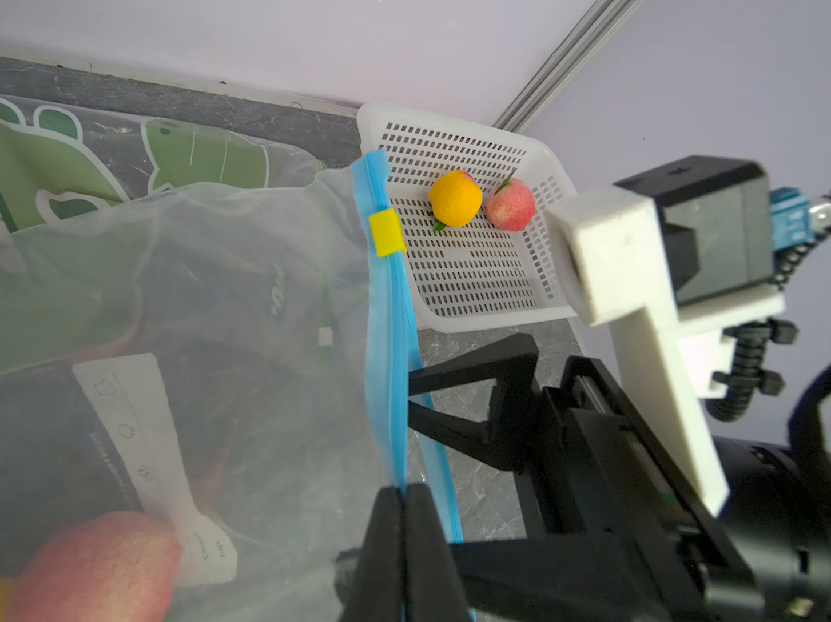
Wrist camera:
Input: How wide is the fruit seen at column 454, row 193, so I know how far to open the claw?
Output: 7 centimeters
Input: How far back from the lens is the fruit seen at column 454, row 193?
Output: 51 centimeters
Input: How wide must the gripper open to fit around the peach seen at column 512, row 205?
Output: 6 centimeters
Input: How far would I have to move to get from the peach seen at column 512, row 205 to the fruit seen at column 454, row 193 in a straight line?
Output: 11 centimeters
